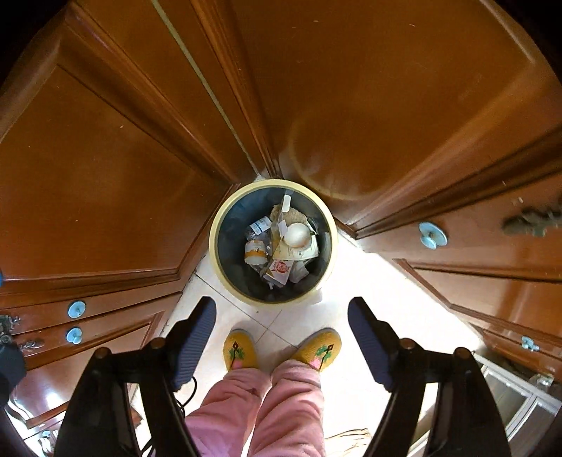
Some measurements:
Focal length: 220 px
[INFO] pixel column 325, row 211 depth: 38.2 centimeters
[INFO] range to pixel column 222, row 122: 30.8 centimeters
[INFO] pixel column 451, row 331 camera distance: 52.6 centimeters
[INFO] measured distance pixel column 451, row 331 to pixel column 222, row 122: 88.8 centimeters
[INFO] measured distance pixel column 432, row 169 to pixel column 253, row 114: 22.1 centimeters
